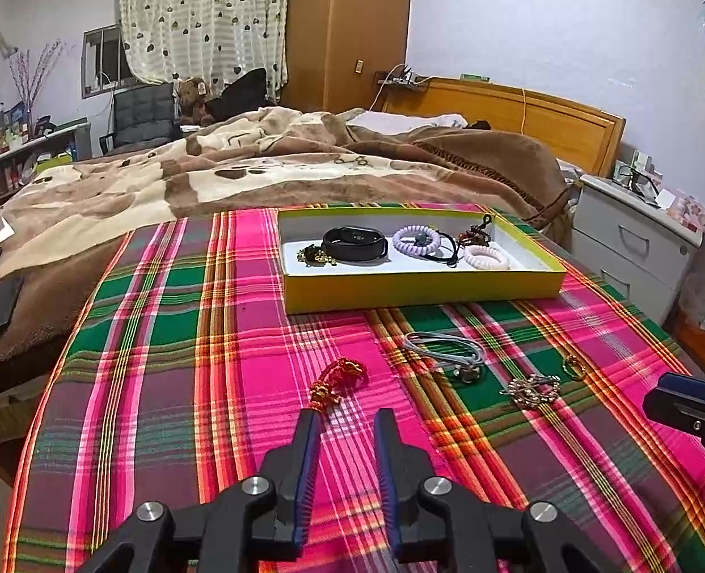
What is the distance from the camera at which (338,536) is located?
0.411 ft

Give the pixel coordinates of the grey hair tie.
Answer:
(445,349)

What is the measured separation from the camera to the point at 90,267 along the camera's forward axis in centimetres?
41.3

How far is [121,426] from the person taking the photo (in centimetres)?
15.8

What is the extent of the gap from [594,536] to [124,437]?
0.876ft

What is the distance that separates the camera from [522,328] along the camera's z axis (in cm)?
27.3

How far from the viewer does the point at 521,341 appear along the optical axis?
259 mm

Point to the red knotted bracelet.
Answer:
[337,380]

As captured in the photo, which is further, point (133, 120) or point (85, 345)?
point (133, 120)

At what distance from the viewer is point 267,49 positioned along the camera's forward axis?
214.8cm

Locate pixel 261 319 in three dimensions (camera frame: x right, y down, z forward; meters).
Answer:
(-0.069, 0.024, 0.258)

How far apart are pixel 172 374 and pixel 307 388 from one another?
9.0 cm

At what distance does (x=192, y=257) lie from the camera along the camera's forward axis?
0.337 metres

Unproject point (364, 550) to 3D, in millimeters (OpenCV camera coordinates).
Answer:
(5, 114, 120)

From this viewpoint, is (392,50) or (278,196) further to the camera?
(392,50)

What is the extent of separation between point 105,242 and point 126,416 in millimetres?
482

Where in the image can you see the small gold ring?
[574, 367]

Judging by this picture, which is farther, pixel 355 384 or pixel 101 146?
pixel 101 146

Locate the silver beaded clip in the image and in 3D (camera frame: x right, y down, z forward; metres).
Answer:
(533,390), at (0.126, 0.069, 0.211)

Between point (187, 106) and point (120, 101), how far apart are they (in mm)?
511

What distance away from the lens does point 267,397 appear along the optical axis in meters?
0.192
